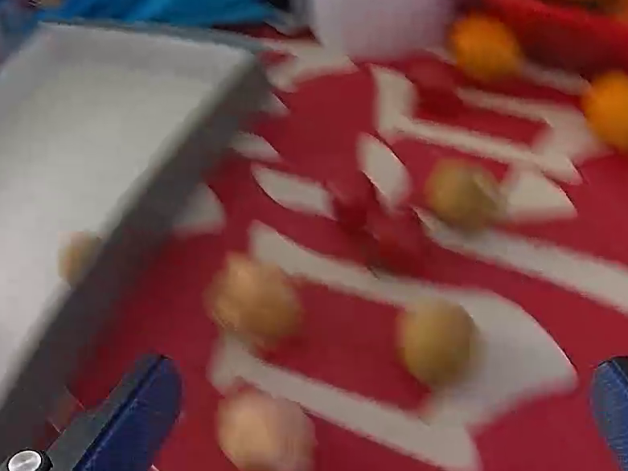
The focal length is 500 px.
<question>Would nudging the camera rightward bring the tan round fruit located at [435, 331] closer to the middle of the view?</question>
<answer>Yes.</answer>
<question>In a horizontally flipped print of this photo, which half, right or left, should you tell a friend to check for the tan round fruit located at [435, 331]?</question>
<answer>Left.</answer>
